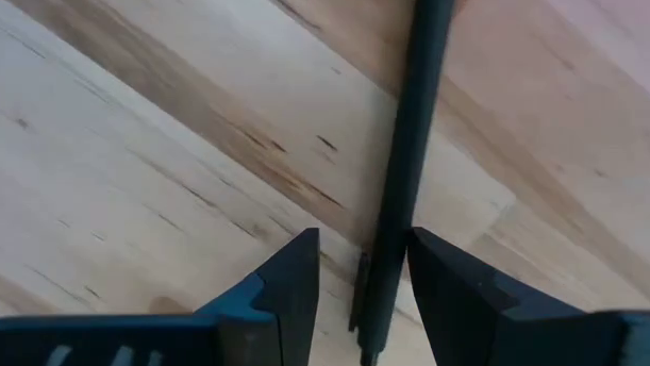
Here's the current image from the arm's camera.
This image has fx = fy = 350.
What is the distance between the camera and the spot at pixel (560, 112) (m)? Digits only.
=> 0.099
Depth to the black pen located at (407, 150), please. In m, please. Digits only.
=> 0.100
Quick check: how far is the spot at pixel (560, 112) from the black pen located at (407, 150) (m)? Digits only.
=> 0.047
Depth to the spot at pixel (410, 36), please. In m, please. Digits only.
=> 0.095
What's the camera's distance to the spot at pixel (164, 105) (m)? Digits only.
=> 0.107
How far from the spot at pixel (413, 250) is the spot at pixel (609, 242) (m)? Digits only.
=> 0.068
